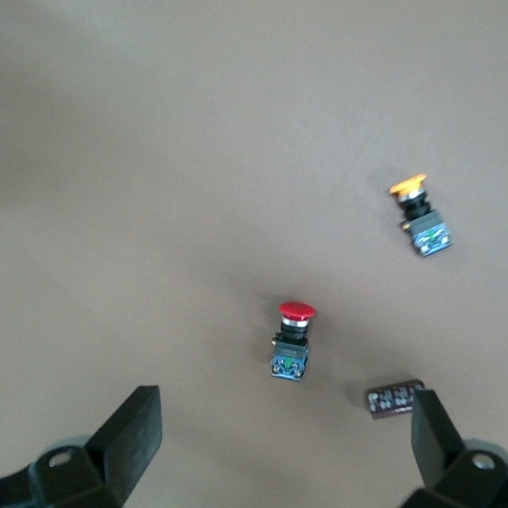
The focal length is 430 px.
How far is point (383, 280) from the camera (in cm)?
46.9
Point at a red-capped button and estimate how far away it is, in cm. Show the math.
Pixel: (295, 311)
Edges: (280, 311), (315, 311)
Span in pixels = 315 - 280 = 35 px
True span ≈ 3.9 cm
Depth = focal length · true span / span in pixels = 430 · 3.9 / 35 = 47.9 cm
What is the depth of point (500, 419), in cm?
46.4
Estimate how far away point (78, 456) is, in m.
0.11
